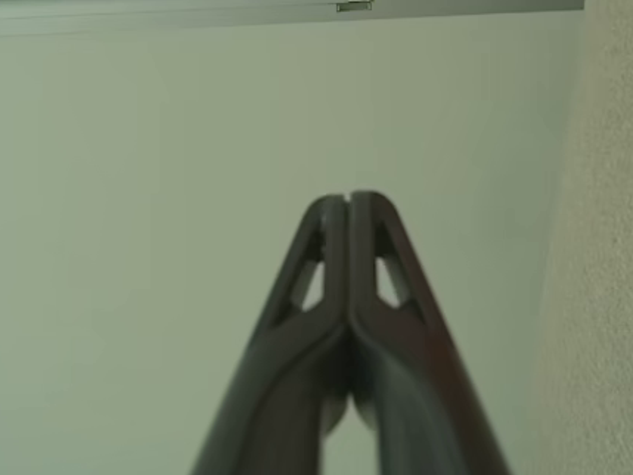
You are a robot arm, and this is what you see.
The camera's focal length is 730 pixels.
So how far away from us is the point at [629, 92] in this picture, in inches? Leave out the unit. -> 10.0
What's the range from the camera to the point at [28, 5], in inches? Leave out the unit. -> 17.4
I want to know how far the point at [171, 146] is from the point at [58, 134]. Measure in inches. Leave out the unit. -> 3.0
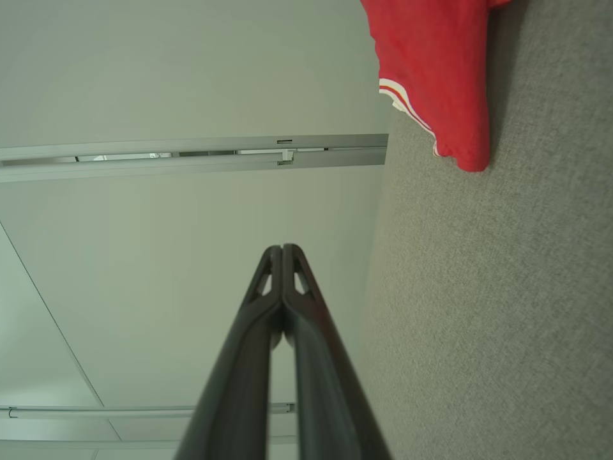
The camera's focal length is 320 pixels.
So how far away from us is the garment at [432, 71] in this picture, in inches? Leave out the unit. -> 6.9
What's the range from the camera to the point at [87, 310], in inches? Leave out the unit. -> 21.0
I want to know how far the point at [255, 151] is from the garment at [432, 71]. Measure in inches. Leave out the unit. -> 12.0
